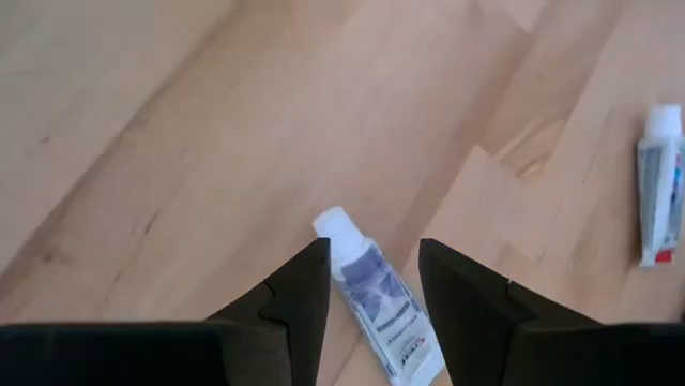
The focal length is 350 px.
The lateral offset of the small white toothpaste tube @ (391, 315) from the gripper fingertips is 1.1 centimetres right.
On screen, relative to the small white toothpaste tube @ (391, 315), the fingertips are higher.
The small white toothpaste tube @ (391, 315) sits 16.3 centimetres from the camera.
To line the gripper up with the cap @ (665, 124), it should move 19.4 centimetres right and 2.3 centimetres up.
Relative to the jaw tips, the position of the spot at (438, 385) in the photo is lower.
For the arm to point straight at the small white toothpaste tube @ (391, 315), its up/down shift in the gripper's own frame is 5.3 centimetres down.
